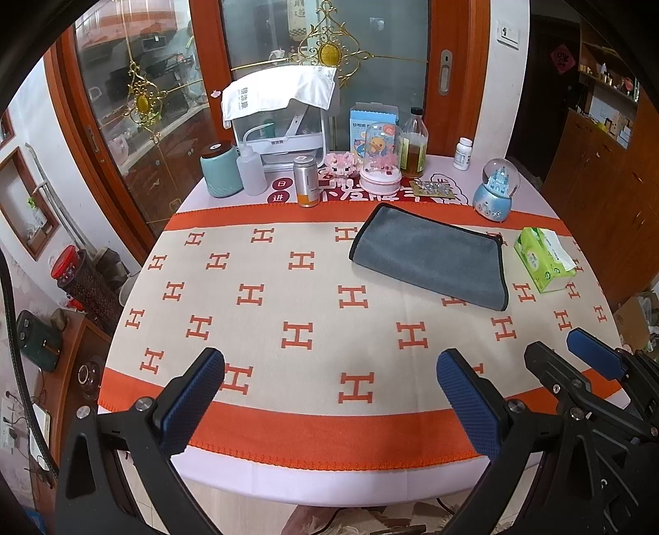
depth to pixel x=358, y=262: 17.3 inches.
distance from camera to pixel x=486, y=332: 14.0 inches.
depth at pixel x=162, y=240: 21.4 inches.
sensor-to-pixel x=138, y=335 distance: 15.0 inches.
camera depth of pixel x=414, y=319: 15.1 inches.
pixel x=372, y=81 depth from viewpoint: 23.6 inches.
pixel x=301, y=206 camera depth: 22.6 inches.
